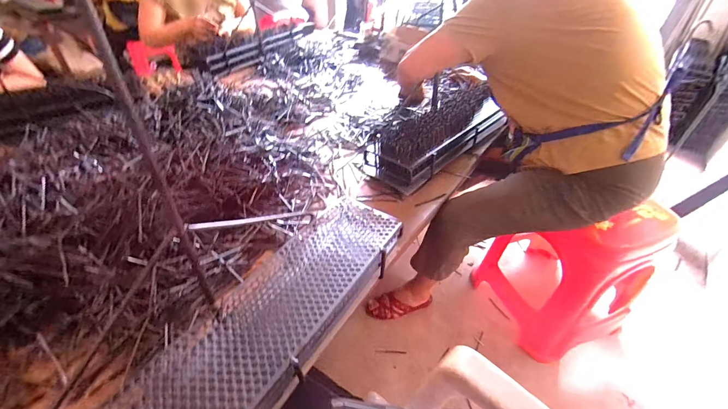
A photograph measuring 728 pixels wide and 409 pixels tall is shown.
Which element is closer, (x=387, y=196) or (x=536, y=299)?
(x=387, y=196)

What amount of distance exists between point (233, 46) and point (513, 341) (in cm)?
161.0

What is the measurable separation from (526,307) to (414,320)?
1.218 ft

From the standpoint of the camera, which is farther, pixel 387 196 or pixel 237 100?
pixel 237 100

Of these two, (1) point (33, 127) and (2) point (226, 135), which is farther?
(1) point (33, 127)

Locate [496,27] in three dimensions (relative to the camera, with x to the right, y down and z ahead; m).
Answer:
(0.310, -0.413, 0.735)

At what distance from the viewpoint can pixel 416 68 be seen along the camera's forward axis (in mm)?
849

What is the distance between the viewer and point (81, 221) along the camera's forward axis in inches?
22.55

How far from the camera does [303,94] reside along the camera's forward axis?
4.024ft

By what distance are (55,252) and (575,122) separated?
1061 mm

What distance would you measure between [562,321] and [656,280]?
36.52 inches

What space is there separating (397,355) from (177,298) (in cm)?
72.9

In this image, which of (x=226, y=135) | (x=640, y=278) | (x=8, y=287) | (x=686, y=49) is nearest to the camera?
(x=8, y=287)

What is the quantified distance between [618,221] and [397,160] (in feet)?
2.015

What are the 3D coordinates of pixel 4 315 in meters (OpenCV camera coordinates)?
(-0.550, 0.170, 0.482)

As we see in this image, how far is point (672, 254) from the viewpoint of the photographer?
137.0 centimetres

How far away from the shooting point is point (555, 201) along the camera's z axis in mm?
772

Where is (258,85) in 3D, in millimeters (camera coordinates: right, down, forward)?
(-430, -485, 1281)

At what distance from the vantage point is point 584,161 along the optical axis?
2.338ft

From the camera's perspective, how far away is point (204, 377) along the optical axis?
383 mm

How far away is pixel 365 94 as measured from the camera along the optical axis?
4.205ft

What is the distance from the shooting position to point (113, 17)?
1.807 m

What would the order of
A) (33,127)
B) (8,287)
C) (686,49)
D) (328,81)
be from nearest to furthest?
1. (8,287)
2. (33,127)
3. (328,81)
4. (686,49)
